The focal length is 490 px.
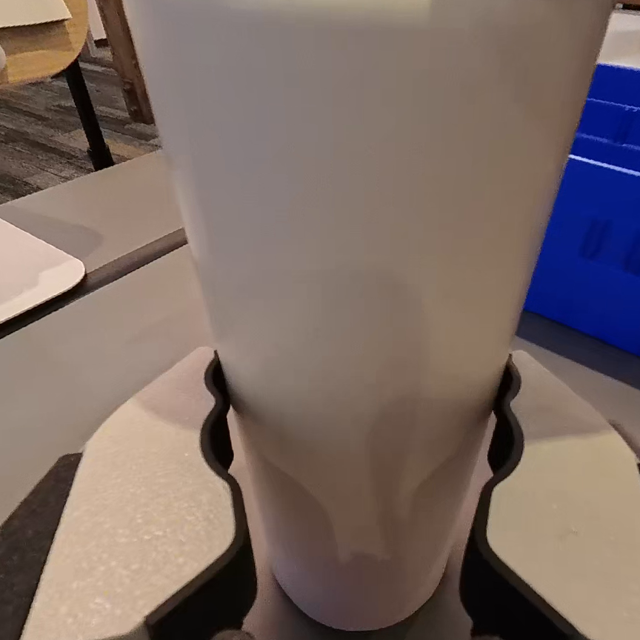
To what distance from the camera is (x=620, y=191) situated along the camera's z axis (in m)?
0.232

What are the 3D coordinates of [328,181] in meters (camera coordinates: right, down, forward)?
(0.002, -0.018, 0.069)

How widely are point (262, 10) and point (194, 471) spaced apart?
67 mm

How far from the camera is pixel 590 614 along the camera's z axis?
0.185 ft

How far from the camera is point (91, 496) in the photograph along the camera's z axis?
0.080 metres

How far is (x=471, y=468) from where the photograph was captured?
123 mm

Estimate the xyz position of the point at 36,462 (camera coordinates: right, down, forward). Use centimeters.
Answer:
(-13.0, 6.9, 23.5)

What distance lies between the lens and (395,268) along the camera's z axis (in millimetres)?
75

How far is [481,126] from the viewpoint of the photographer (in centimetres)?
6.5

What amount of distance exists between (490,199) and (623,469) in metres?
0.054

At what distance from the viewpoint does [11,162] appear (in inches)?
103.14

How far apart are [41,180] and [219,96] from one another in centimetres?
270.5

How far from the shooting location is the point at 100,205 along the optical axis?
456 mm

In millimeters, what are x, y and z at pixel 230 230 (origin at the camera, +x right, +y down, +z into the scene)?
(-13, -13, 81)

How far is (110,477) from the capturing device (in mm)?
84
